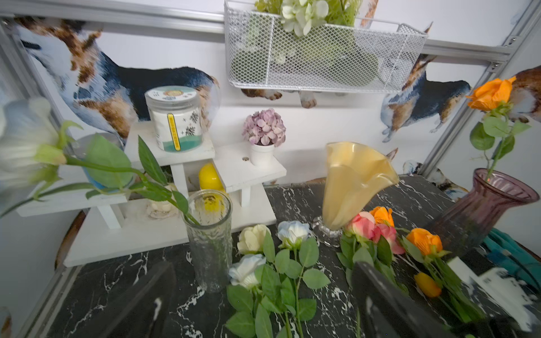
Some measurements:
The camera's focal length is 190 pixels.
How far is it, along the gripper's heading, from the fingertips to the jar at column 173, row 102? Answer in a sentence.
The approach depth from the fingertips to the jar at column 173, row 102 is about 237 mm.

Tell me whether the jar at column 173, row 102 is above or below the gripper axis in the wrist view, and how far. Answer in a sentence.
To line the gripper up with the jar at column 173, row 102 in its own frame, it must move 37 mm up.

In this wrist-cam shot, is the white-blue rose at column 294, row 231 on the left or the right side of the fingers? Answer in a sentence.
With respect to the fingers, the white-blue rose at column 294, row 231 is located on the right.

How far left or right should I steer the arm to line up with the jar at column 173, row 102? Answer in a sentence.
Compared with the fingertips, the jar at column 173, row 102 sits off to the side by 139 mm left.

How far away does the white-blue rose at column 294, row 231 sit from the point where this was shot? Answer in a sentence.
The range from the camera to the white-blue rose at column 294, row 231 is 437 mm.

